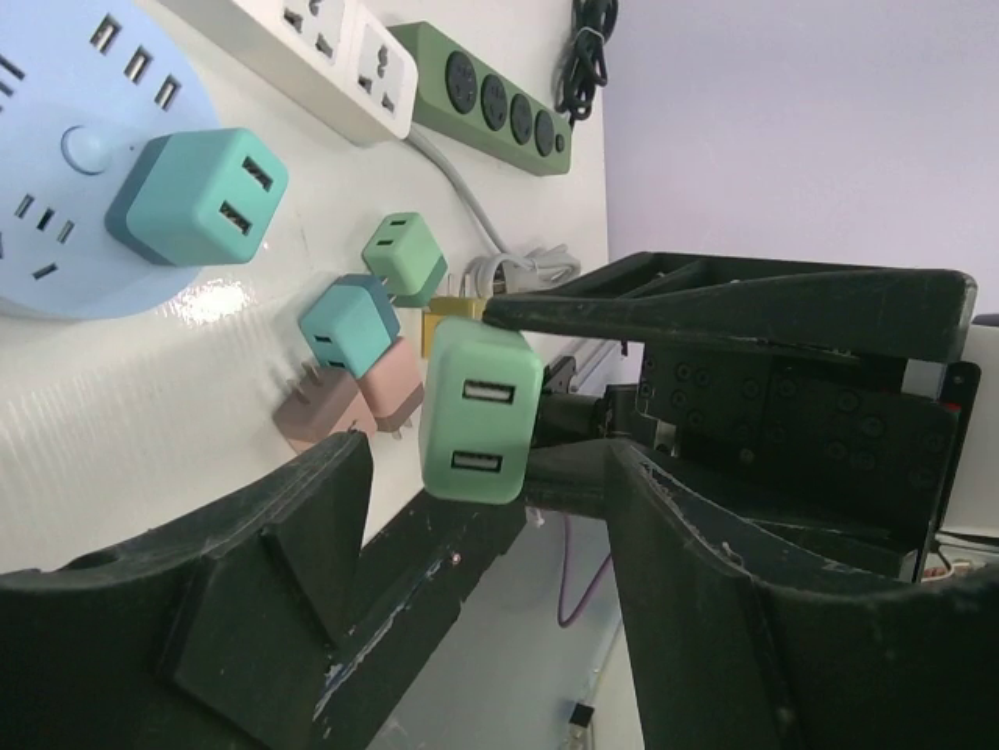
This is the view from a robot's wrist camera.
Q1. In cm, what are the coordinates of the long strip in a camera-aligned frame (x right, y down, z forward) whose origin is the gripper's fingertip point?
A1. [-0.7, -20.8, 26.4]

